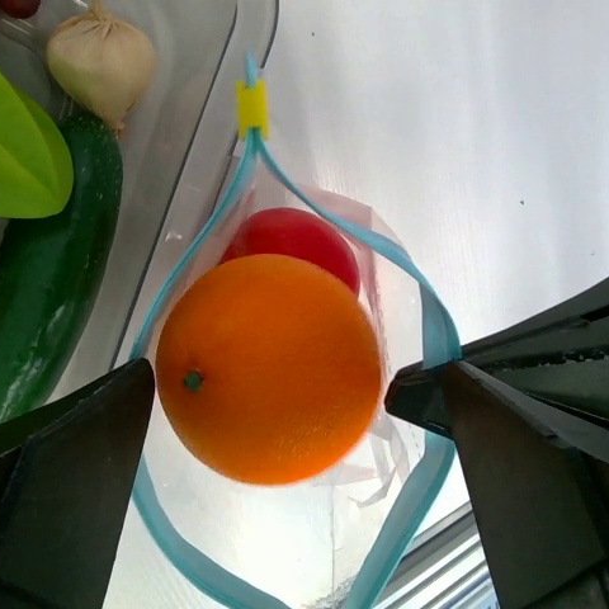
Using the camera axes x right, y down, z forward, what are the x, y, z coordinates of the cucumber in cm?
Answer:
[-11.4, -1.2, 21.4]
